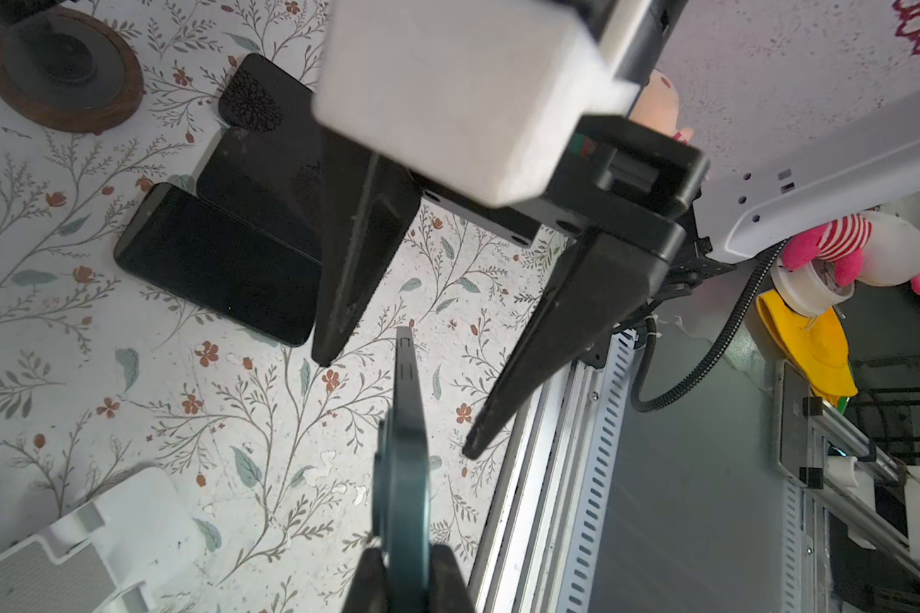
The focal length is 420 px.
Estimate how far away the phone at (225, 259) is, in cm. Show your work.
Real span ≈ 7.2 cm
Edge pixels: (204, 306), (244, 219)
Span in the image = sqrt((244 - 204)^2 + (306 - 219)^2) = 96 px
Depth = focal length * real span / span in the image = 420 * 7.2 / 96 = 31.5 cm
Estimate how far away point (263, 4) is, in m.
0.402
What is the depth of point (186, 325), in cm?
31.6
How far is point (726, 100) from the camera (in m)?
0.589
